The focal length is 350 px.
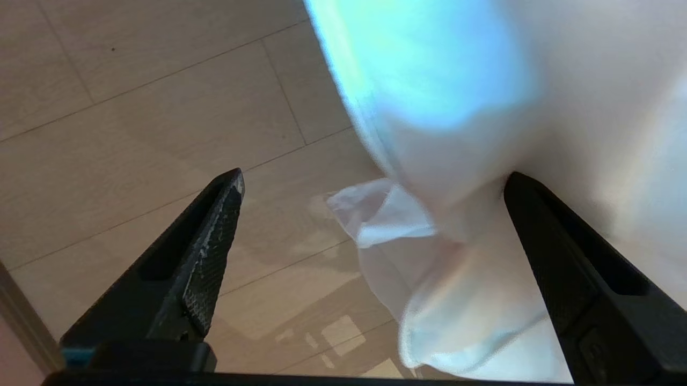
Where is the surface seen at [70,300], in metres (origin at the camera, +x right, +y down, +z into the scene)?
(-0.505, 0.191, 0.629)

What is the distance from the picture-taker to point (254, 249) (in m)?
0.698

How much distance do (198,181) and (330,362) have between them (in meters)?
0.483

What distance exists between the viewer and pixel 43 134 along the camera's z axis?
59.0 cm

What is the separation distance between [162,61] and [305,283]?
1.637 ft

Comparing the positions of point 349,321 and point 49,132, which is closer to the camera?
point 49,132

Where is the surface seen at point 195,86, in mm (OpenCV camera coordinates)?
(-271, -200, 626)

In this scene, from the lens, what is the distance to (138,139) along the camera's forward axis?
62.1 centimetres

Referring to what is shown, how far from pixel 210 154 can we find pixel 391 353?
0.580 m

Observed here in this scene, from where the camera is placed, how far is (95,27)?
582 millimetres

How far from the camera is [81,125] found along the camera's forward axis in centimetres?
59.9

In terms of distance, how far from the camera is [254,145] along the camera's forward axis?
662mm

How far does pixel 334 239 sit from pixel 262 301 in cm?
19.9

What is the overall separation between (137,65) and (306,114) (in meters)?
0.306

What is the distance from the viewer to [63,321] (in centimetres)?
63.9

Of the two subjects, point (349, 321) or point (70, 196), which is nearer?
point (70, 196)

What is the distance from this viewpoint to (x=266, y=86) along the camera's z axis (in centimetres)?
64.9

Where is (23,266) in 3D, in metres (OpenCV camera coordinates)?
(-0.567, 0.123, 0.605)

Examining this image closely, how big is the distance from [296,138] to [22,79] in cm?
46.4

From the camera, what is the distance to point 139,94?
61.1 centimetres
